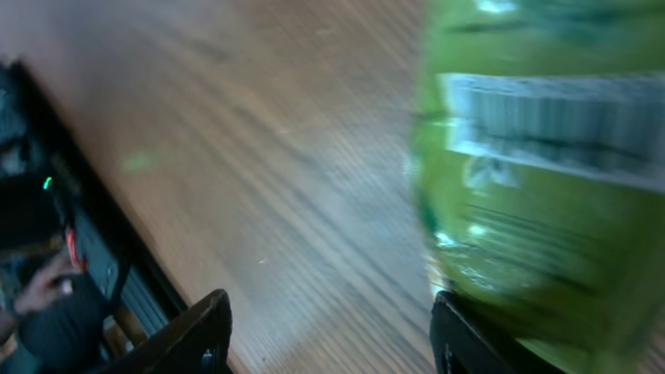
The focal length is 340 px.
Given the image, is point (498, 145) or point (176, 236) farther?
point (176, 236)

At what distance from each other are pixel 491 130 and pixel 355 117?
0.061 metres

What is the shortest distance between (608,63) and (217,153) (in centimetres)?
17.9

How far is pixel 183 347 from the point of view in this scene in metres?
0.066

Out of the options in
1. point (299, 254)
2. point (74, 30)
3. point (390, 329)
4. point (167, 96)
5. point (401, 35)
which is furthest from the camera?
point (74, 30)

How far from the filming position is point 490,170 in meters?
0.087

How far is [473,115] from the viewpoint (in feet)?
0.293

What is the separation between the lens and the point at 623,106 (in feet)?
0.248

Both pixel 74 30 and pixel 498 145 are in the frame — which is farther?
pixel 74 30

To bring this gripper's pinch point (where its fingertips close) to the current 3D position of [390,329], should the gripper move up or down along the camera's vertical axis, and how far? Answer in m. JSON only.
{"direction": "down", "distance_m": 0.035}

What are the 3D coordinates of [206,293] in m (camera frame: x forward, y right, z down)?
(0.258, -0.095, 0.083)

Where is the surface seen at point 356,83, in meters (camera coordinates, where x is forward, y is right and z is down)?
(0.133, 0.011, -0.040)

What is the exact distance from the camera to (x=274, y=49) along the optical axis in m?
0.151

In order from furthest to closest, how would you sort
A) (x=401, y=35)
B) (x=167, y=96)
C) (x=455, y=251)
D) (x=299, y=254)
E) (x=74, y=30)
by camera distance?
1. (x=74, y=30)
2. (x=167, y=96)
3. (x=299, y=254)
4. (x=401, y=35)
5. (x=455, y=251)

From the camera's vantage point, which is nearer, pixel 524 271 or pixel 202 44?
pixel 524 271

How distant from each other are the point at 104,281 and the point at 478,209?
13.21 inches

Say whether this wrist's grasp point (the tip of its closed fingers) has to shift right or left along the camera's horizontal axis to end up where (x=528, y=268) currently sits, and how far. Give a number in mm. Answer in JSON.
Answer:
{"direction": "right", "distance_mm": 51}

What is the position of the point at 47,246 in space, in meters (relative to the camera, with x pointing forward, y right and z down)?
(0.300, -0.254, 0.055)

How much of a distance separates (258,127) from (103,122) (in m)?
0.185

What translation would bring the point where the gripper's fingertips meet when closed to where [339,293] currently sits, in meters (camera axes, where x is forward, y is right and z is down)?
(0.080, 0.005, 0.021)

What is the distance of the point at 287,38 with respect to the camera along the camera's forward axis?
0.478ft

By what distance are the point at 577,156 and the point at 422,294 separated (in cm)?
8.7

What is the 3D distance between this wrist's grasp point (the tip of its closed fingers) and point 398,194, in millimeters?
59

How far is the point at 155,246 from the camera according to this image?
287 millimetres

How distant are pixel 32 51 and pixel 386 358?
16.14 inches

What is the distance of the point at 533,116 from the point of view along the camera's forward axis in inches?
3.17

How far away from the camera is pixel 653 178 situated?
7.8 centimetres
